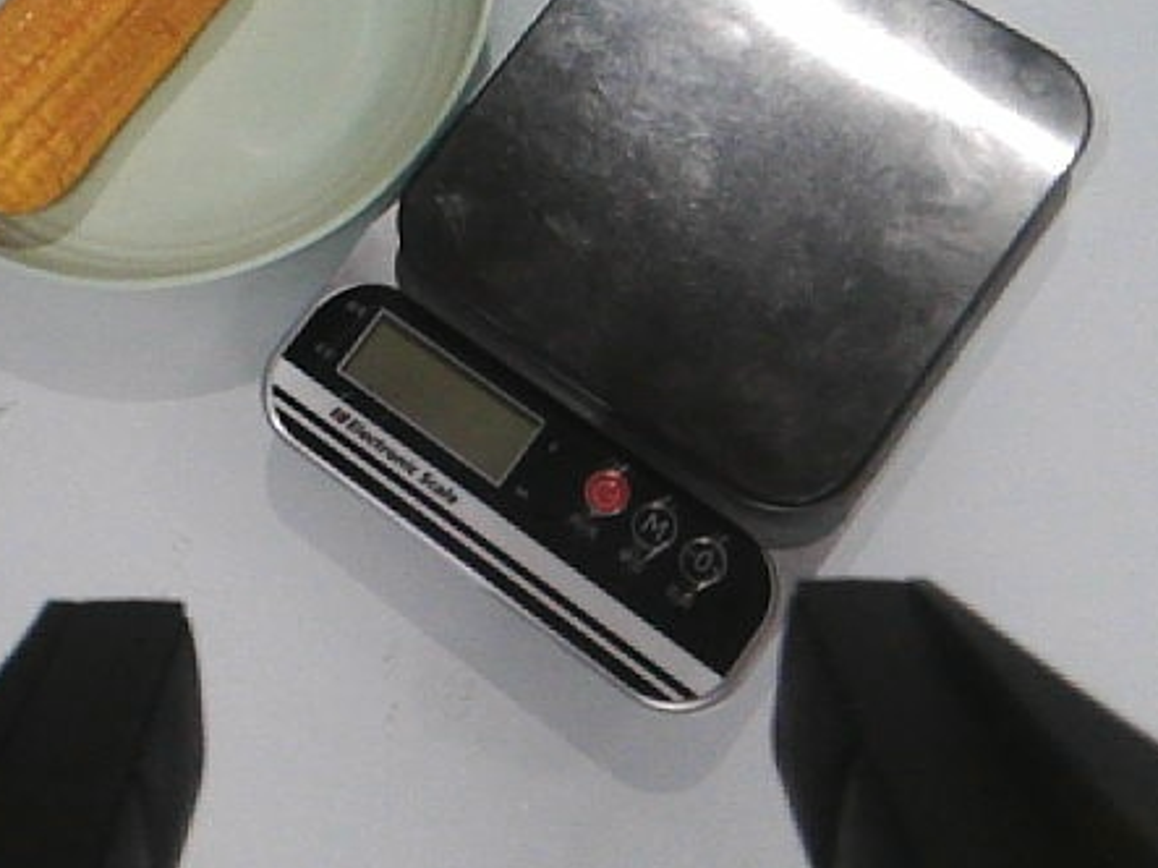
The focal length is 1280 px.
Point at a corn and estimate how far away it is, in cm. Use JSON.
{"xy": [32, 92], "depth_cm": 34.6}
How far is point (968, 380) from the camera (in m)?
0.348
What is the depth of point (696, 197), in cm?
33.0
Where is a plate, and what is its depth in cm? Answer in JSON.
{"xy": [341, 53], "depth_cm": 38.4}
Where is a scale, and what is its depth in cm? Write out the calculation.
Pixel: (654, 307)
Opposite edges: (468, 106), (906, 419)
Apparent size = √((906 - 468)² + (419 - 106)²) = 538 px
True size ≈ 13.6 cm
Depth = focal length × true size / apparent size = 1280 × 13.6 / 538 = 32.4 cm
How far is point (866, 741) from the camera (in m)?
0.092
